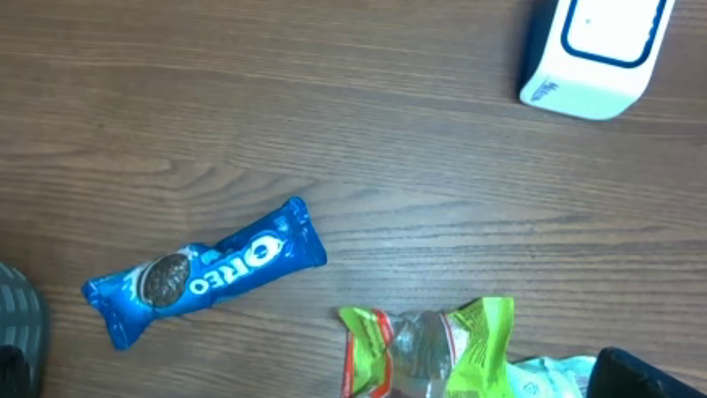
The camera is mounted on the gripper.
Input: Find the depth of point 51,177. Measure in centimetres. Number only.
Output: 44.7
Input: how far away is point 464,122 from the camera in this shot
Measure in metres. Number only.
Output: 0.496
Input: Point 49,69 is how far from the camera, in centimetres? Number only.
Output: 46.5
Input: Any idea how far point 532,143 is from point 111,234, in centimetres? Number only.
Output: 38.6
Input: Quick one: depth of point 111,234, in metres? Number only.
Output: 0.444
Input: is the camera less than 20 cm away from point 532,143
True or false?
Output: False.
